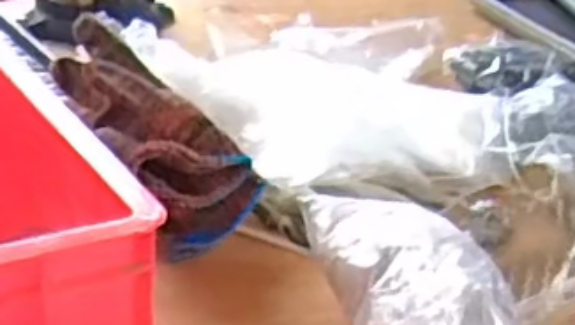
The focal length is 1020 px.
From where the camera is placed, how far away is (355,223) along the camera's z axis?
2.146ft

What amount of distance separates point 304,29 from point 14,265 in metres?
0.72

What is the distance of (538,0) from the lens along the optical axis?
1.39m

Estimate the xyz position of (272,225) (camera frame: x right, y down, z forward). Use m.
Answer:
(-0.011, 0.048, 0.776)

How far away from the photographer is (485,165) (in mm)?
878

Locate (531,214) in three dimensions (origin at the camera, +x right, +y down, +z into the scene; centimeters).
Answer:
(20.4, 4.3, 83.5)

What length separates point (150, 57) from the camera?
824 millimetres

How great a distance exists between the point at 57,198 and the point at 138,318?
0.24 meters

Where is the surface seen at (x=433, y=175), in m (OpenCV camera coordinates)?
(0.125, 0.011, 0.869)

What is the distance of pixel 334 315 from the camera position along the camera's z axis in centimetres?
65.9

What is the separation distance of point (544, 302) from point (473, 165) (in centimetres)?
17.6

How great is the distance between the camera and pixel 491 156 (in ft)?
2.90

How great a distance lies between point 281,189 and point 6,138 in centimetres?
20.8

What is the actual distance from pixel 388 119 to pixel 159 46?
0.22 meters

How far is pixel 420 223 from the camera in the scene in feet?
2.08

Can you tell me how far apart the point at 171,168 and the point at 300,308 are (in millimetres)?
139

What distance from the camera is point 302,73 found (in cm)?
99.5

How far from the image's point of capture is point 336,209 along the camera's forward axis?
666 millimetres
